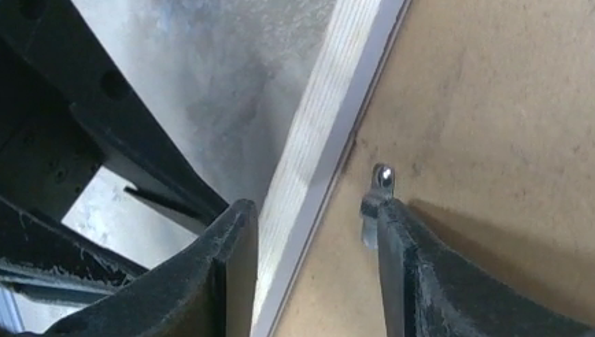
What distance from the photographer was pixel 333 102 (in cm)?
15.7

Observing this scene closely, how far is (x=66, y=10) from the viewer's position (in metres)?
0.157

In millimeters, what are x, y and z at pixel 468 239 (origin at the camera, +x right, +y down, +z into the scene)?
(40, 16, 137)

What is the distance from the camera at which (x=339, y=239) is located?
0.562 feet

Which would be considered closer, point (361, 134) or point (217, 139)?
point (361, 134)

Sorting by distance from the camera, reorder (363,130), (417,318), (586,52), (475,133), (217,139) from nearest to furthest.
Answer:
(417,318) → (586,52) → (475,133) → (363,130) → (217,139)

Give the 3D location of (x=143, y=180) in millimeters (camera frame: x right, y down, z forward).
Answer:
(-48, 4, 190)

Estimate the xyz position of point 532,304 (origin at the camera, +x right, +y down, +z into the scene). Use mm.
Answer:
(33, 19, 81)

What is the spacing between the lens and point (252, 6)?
0.211 metres

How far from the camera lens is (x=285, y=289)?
194 mm

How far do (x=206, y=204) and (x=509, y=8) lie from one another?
107 millimetres

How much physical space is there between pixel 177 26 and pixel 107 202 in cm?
12.3

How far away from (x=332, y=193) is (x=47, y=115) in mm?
90

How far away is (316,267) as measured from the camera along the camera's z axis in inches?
7.13

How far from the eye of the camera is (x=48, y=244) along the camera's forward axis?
0.545 feet

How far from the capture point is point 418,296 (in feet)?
0.291

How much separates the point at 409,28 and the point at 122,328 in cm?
10.2

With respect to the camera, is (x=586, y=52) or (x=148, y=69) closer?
(x=586, y=52)

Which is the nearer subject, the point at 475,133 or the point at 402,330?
the point at 402,330

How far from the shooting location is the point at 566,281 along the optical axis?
119mm

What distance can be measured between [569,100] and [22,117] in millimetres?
148

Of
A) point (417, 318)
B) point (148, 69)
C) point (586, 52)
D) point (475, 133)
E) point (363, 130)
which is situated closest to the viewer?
point (417, 318)
